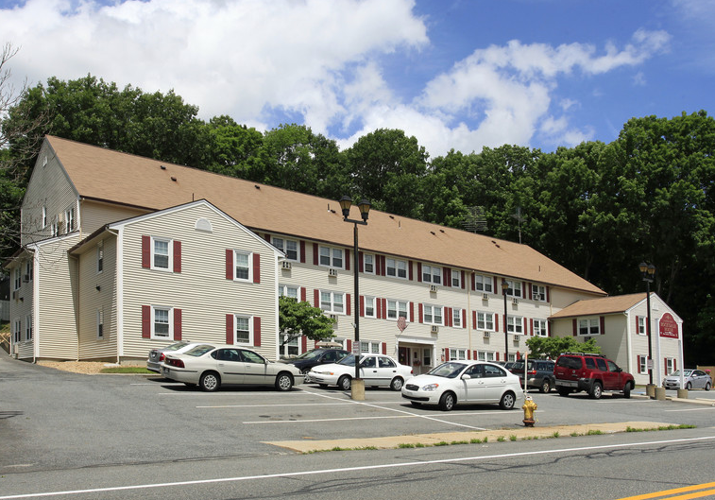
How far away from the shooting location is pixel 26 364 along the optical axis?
109 feet

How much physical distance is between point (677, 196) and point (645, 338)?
1414cm

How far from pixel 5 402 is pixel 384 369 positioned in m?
14.6

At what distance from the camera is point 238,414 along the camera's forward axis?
19896mm

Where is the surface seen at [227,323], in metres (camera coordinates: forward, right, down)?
(35.37, -5.91, 3.34)

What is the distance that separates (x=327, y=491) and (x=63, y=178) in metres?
32.0

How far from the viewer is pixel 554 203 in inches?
2896

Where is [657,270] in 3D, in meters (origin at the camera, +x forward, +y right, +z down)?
(67.81, 25.90, 1.78)

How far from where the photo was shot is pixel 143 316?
3255 cm

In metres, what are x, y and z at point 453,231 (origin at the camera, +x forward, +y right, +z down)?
(59.02, 7.26, -1.43)

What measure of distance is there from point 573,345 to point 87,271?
100 ft

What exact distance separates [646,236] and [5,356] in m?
51.3

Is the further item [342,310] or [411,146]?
[411,146]

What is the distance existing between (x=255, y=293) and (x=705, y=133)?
4558 centimetres

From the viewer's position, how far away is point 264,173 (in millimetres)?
71915

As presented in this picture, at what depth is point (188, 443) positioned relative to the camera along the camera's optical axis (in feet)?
49.5

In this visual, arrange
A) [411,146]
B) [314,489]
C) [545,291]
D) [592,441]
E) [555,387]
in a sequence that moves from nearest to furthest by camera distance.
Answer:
[314,489] < [592,441] < [555,387] < [545,291] < [411,146]

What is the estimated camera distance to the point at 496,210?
79.7 metres

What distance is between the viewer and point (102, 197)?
1433 inches

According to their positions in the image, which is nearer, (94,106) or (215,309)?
(215,309)

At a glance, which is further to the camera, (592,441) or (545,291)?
(545,291)

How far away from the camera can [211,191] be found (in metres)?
42.7

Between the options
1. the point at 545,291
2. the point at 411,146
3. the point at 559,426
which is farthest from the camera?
the point at 411,146
